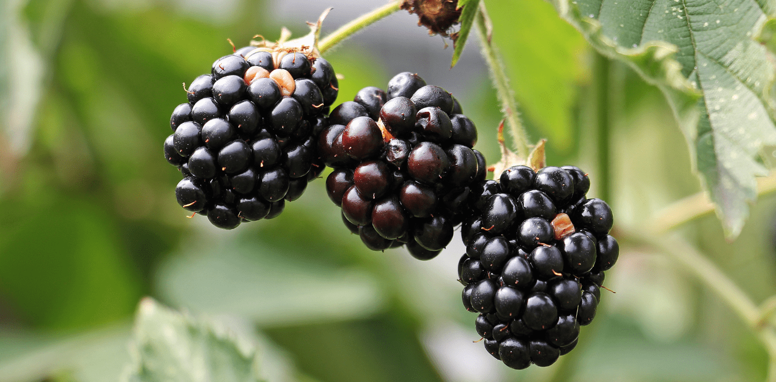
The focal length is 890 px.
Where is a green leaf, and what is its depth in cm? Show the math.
Pixel: (262, 275)
Endpoints: (158, 275), (385, 297)
Size in pixels = sqrt((385 - 158)^2 + (297 - 275)^2) = 228 px
Real size ≈ 5.1 cm
Distance = focal length * real size / size in pixels = 890 * 5.1 / 228 = 19.9 cm
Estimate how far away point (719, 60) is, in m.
0.10
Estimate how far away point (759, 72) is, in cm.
10.0
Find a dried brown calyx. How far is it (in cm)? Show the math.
Pixel: (292, 44)
Endpoints: (245, 56), (320, 34)
Size in pixels = sqrt((320 - 245)^2 + (56 - 34)^2) = 78 px
Real size ≈ 1.0 cm
Distance = focal length * real size / size in pixels = 890 * 1.0 / 78 = 11.4 cm
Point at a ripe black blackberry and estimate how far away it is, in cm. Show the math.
Pixel: (534, 262)
Endpoints: (521, 367), (546, 167)
Size in pixels = sqrt((546 - 521)^2 + (367 - 167)^2) = 202 px
Real size ≈ 2.3 cm
Distance = focal length * real size / size in pixels = 890 * 2.3 / 202 = 10.1 cm
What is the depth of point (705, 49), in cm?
10.1
